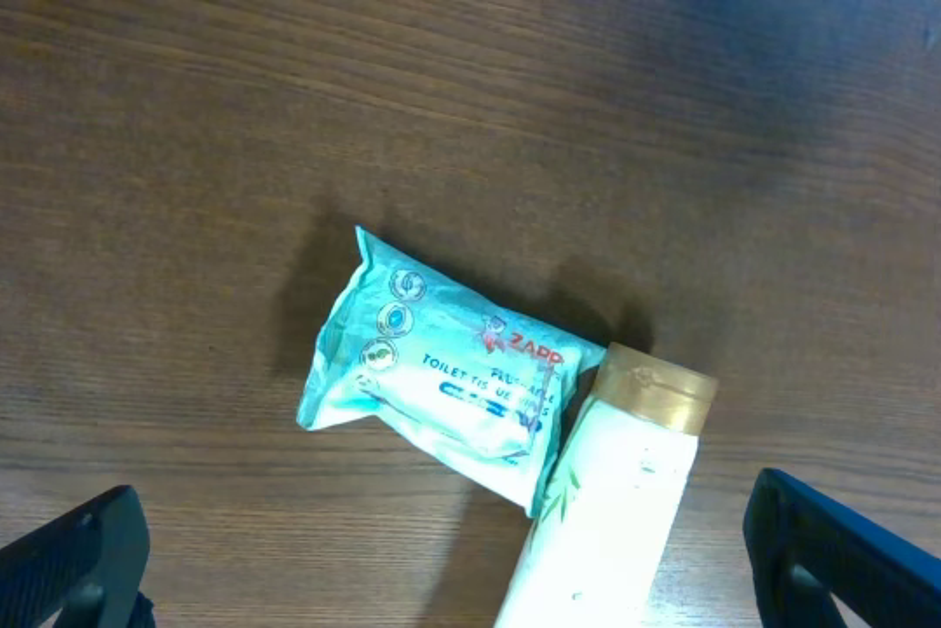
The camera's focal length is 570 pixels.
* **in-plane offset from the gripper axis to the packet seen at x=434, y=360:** 1mm to the right, 40mm down
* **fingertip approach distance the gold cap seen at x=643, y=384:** 123mm
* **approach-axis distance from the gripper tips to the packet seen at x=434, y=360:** 119mm
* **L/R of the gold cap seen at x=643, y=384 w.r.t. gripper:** right
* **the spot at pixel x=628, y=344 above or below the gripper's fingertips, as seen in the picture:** above
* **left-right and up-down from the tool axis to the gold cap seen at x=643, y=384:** 86mm to the right, 54mm down
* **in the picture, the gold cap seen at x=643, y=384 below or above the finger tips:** above
